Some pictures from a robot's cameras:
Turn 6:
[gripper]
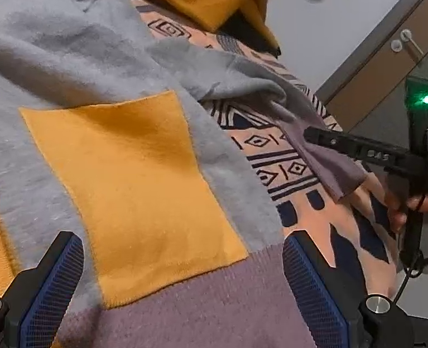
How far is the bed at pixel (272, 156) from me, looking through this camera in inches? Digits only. 13.4
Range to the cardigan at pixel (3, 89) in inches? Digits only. 6.8
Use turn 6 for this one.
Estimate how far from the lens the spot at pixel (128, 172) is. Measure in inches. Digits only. 8.0
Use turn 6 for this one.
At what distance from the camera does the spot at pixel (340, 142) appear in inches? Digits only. 13.2
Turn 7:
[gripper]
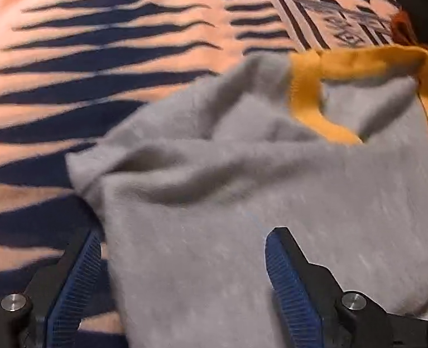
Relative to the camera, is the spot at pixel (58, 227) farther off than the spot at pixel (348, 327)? yes
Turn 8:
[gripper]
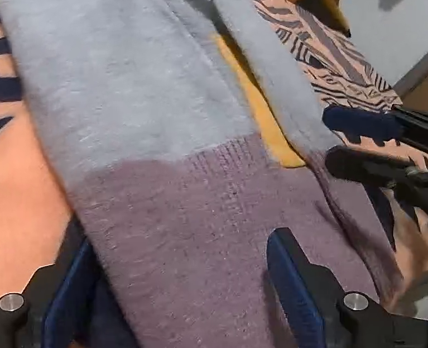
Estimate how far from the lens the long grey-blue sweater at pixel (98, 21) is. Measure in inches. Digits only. 6.2
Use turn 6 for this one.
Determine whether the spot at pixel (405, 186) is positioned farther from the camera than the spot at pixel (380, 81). no
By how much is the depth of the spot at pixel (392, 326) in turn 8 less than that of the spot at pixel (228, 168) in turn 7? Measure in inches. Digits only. 3.5
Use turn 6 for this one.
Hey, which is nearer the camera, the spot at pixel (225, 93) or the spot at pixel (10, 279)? spot at pixel (10, 279)
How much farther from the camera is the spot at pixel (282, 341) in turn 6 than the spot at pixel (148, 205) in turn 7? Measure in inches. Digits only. 1.8
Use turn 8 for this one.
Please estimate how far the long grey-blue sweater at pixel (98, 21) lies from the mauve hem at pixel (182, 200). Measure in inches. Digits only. 4.1
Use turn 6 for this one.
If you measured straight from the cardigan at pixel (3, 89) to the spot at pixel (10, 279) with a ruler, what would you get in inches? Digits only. 4.6
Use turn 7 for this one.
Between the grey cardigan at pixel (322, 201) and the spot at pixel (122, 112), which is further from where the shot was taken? spot at pixel (122, 112)
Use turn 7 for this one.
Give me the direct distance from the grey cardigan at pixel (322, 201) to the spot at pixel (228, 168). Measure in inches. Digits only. 2.0
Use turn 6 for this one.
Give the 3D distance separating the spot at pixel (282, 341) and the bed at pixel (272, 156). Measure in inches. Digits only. 7.5
